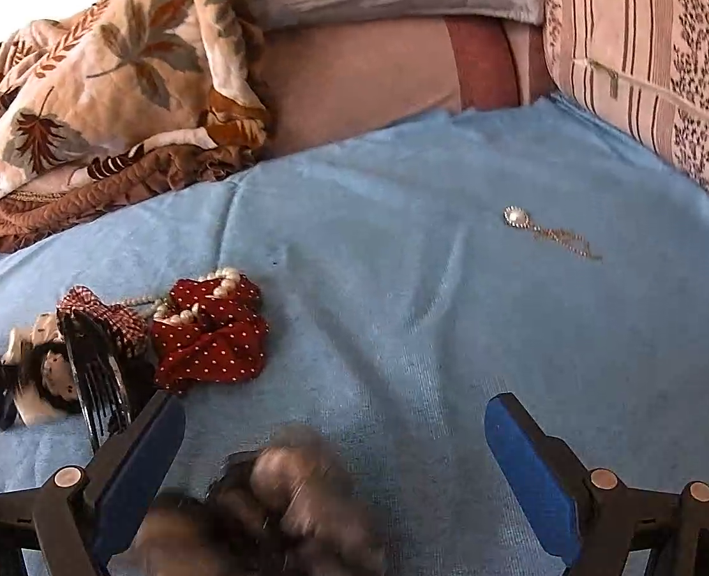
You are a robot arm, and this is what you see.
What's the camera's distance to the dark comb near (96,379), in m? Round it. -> 0.18 meters
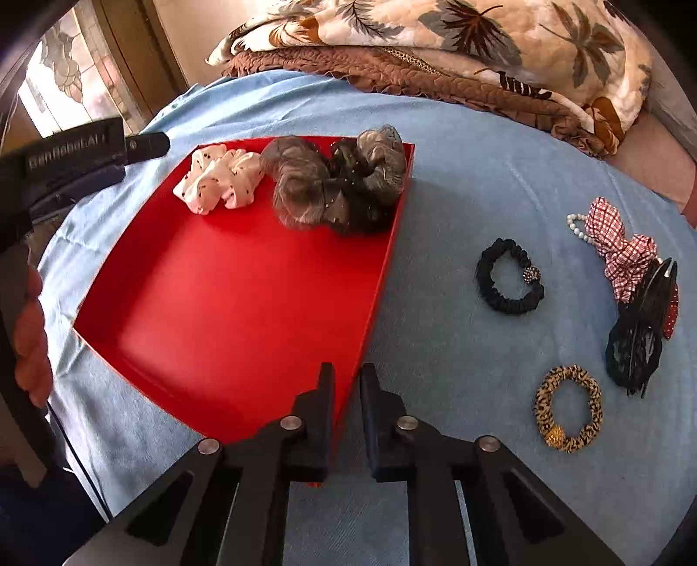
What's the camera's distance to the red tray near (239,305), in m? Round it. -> 0.17 meters
